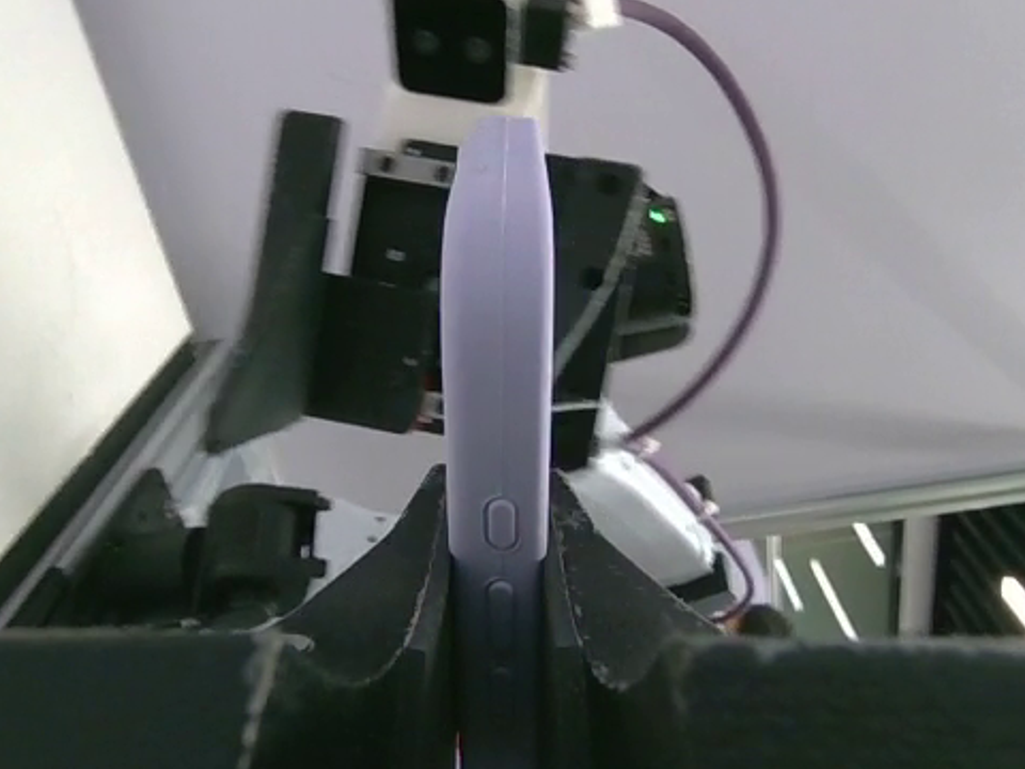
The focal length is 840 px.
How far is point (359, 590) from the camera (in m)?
0.089
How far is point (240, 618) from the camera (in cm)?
50.7
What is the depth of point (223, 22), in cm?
69.1
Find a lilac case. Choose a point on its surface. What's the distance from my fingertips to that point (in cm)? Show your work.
Where the fingertips would meet: at (502, 481), depth ≈ 14.9 cm
Lilac case: at (498, 221), depth ≈ 9.4 cm
Ahead = object depth − fingertip depth = 9.4 − 14.9 = -5.5 cm
Right of the fingertips ≈ 0.0 cm
Down from the fingertips ≈ -3.5 cm
Straight-line distance = √(ahead² + right² + down²) = √((-5.5)² + 0.0² + (-3.5)²) = 6.5 cm
